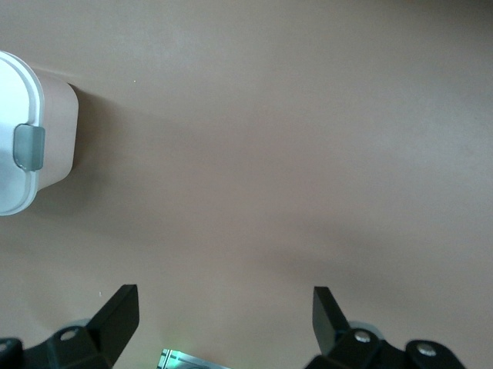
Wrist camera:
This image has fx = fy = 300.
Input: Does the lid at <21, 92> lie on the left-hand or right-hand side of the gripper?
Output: left
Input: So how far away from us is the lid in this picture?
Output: 16.0 in
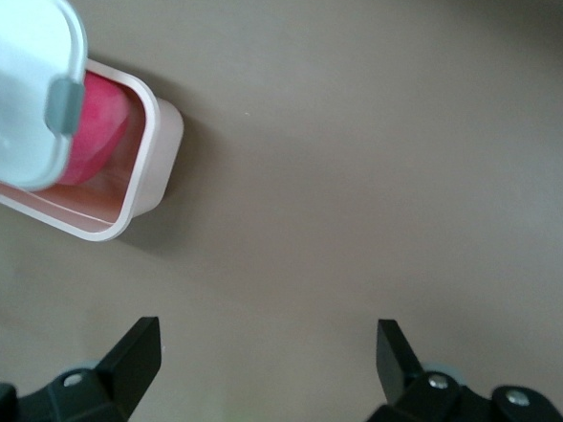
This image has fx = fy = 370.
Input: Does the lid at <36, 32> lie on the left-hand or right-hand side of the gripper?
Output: left
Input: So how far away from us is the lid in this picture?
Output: 15.8 in
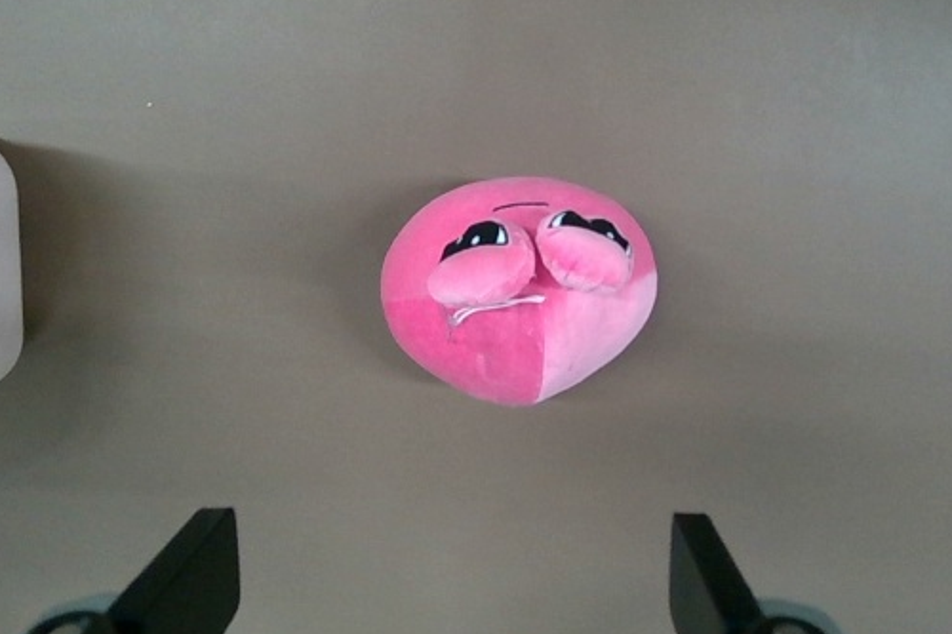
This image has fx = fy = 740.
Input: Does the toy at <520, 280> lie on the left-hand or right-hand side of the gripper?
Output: right
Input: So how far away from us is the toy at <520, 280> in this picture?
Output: 15.3 in
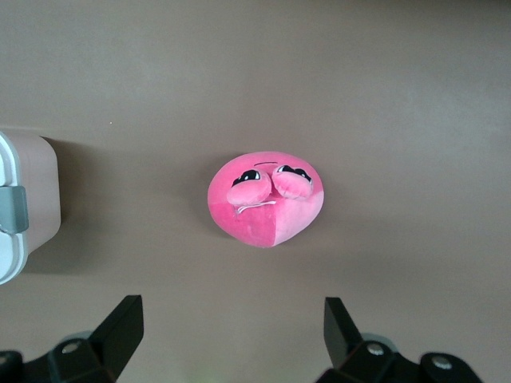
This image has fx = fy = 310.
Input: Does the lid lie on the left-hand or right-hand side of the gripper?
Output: left
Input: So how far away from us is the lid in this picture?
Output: 16.1 in
